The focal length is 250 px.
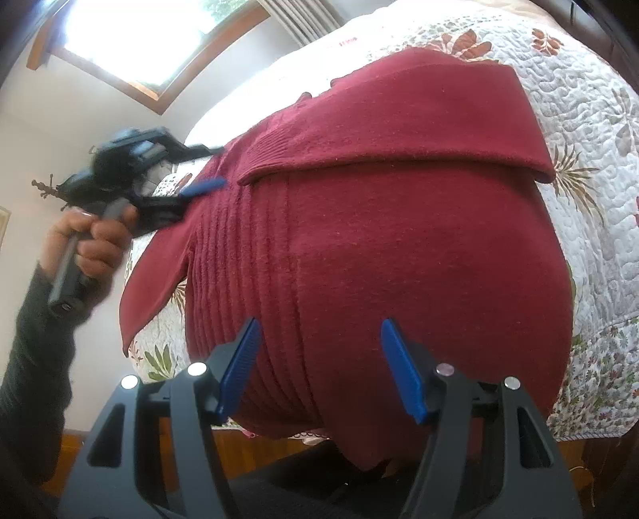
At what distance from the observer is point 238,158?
32.0 centimetres

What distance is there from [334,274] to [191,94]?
228.1 centimetres

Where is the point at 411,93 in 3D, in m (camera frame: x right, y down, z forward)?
(0.097, -0.180, 0.203)

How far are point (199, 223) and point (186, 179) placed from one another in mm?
185

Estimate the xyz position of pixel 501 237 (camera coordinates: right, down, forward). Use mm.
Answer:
(142, -19, 155)

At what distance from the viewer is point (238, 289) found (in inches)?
9.68

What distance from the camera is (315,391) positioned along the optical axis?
190mm

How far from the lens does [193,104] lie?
163.0cm

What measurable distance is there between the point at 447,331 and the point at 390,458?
0.595 feet

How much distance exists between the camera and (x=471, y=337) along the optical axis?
15.0 cm

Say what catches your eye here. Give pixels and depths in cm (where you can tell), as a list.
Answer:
- ribbed cuff (263,159): 26.3 cm
- quilted bed (590,132)
- dark red knit sweater (399,260): 17.9 cm

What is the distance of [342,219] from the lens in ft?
0.667

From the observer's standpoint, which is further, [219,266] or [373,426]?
[219,266]

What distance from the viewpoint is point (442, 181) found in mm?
178

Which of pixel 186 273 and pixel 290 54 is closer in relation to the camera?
pixel 186 273

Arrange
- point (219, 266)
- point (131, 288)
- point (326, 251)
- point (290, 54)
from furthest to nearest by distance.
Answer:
point (290, 54) > point (131, 288) > point (219, 266) > point (326, 251)

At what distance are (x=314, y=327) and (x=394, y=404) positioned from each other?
0.095m

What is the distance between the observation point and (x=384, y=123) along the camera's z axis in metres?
0.208
